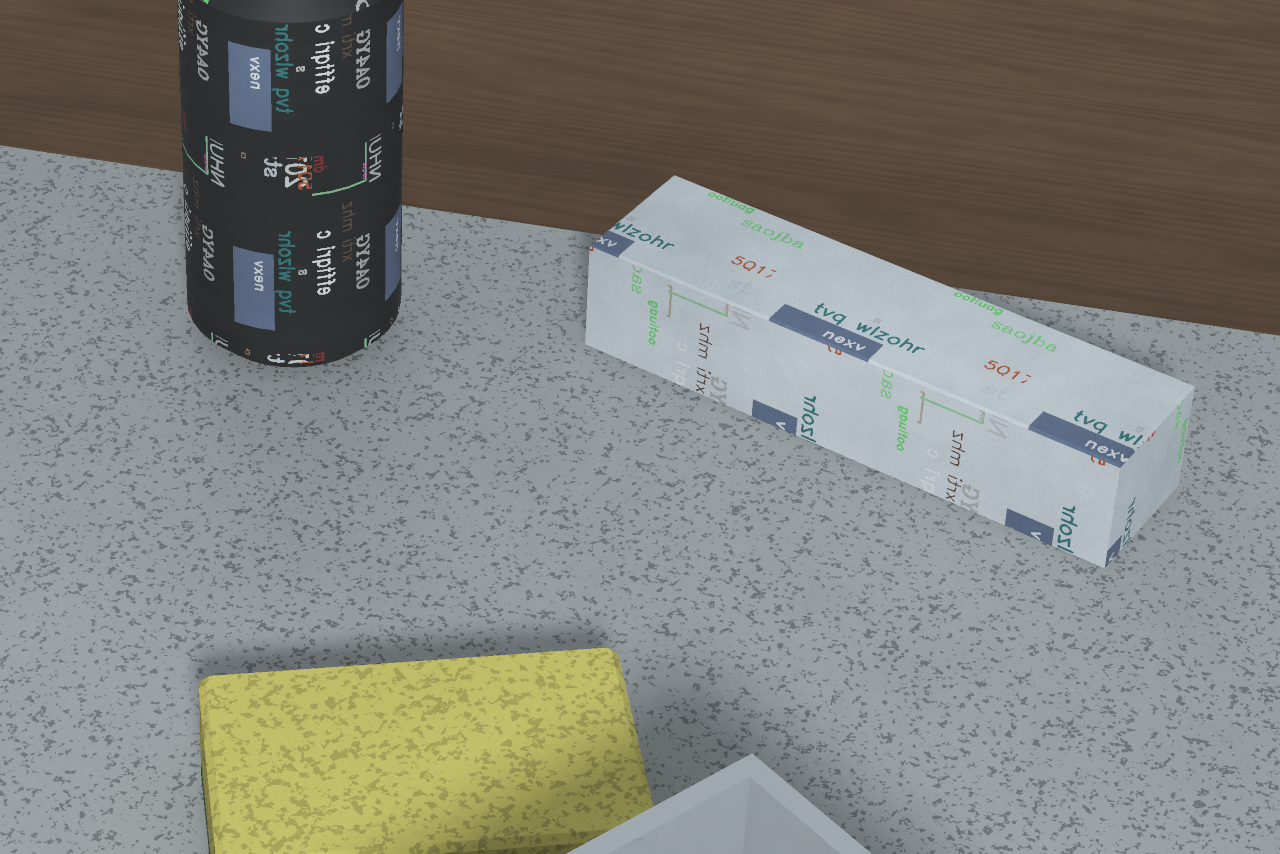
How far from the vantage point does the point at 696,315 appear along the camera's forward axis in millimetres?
1170

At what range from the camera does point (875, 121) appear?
2.632 meters

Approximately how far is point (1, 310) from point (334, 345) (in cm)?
10.8

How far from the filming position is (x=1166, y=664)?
43.23 inches

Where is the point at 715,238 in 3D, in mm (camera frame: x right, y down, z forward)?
(23, -57, 1185)

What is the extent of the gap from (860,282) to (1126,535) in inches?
4.41

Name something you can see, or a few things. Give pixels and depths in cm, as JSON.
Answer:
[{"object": "box", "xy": [889, 368], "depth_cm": 113.7}]

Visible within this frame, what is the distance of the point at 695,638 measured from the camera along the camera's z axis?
1.098 meters

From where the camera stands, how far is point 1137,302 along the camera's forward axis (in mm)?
2481

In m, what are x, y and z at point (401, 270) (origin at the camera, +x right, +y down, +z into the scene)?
(-0.074, -0.048, 1.202)

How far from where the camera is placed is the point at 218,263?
116.6 cm

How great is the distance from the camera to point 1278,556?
1138 mm

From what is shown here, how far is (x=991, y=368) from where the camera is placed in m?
1.139

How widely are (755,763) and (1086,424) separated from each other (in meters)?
0.270

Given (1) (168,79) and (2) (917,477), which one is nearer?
(2) (917,477)

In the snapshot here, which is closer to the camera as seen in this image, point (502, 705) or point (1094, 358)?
point (502, 705)

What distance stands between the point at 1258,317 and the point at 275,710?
5.069 ft

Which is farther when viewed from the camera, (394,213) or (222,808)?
(394,213)
